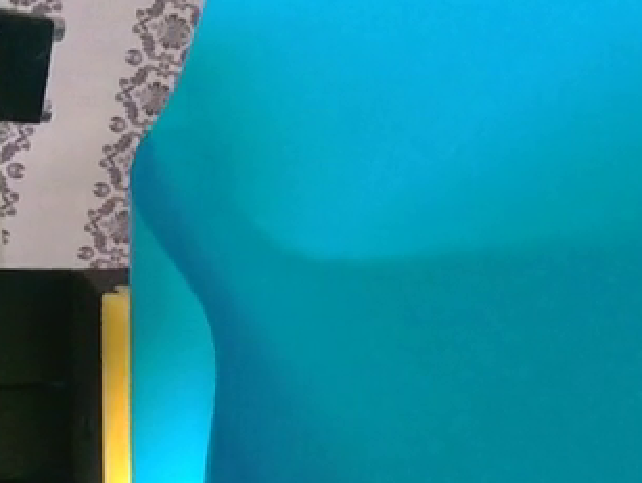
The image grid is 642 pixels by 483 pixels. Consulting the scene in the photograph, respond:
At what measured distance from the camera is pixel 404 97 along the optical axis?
15.4cm

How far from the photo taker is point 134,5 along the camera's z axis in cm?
69.1

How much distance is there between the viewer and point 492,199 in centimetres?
14.8

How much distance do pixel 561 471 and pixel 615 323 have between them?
0.026m

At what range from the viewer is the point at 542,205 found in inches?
5.79

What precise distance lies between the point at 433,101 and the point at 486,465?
6.4 cm

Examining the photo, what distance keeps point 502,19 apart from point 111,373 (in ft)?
0.313

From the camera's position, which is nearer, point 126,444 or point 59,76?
point 126,444

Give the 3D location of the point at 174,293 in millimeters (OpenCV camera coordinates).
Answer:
(-27, 9, 147)

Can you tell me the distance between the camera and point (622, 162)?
5.80 inches

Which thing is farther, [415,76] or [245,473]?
[415,76]

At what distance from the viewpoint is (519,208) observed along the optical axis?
0.483 feet

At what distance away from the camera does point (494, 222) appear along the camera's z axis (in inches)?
5.80

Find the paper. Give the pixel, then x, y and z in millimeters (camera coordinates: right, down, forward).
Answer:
(538,176), at (37, -11, 148)

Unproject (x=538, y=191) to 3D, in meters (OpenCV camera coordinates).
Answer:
(0.037, -0.008, 0.148)

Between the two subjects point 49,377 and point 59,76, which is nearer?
point 49,377

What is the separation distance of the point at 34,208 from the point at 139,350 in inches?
23.45

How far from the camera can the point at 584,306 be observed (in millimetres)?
143
